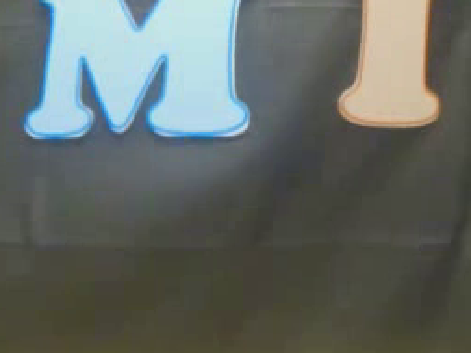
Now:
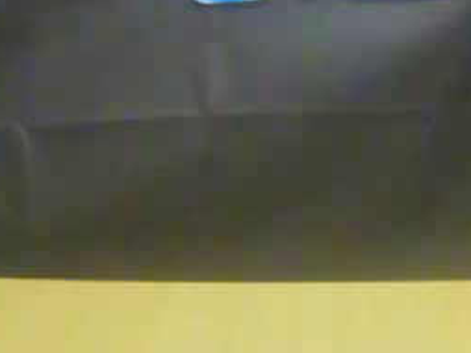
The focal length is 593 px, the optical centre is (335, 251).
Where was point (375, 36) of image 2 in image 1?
[176, 175]
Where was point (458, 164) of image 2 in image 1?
[250, 295]
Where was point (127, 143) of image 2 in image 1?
out of view
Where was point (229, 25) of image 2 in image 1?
[53, 159]
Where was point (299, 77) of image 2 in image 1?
[107, 210]
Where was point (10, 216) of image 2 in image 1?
out of view
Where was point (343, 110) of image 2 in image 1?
[145, 242]
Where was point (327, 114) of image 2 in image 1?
[130, 245]
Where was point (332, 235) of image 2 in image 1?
out of view
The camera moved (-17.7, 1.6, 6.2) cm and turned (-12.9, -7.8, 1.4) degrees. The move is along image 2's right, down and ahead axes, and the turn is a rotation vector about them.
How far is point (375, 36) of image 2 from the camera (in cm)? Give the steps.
In image 1: (176, 175)
Lens distortion: too large to triangulate
Depth by eye: about 73.9 cm
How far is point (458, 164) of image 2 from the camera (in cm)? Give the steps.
In image 1: (250, 295)
Lens distortion: too large to triangulate
Depth by eye: about 79.7 cm
